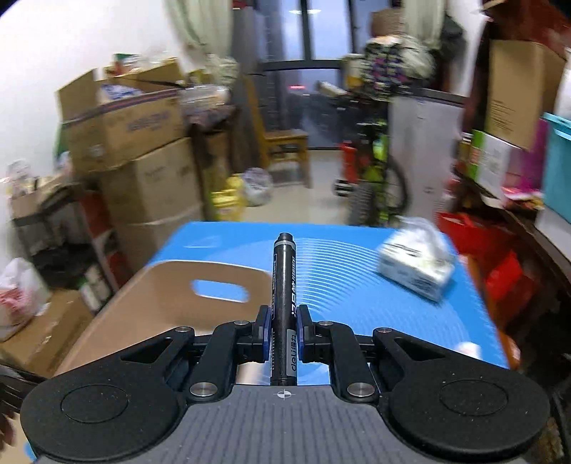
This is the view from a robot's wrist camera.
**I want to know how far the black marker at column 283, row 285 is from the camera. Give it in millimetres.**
Around 133 millimetres

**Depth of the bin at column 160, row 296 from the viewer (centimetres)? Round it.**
Around 36 centimetres

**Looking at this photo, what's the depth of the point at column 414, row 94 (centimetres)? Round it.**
Around 115 centimetres

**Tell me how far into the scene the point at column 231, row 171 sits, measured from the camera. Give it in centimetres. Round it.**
Around 181 centimetres

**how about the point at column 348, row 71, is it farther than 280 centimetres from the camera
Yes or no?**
No

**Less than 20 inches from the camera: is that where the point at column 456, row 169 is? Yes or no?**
No

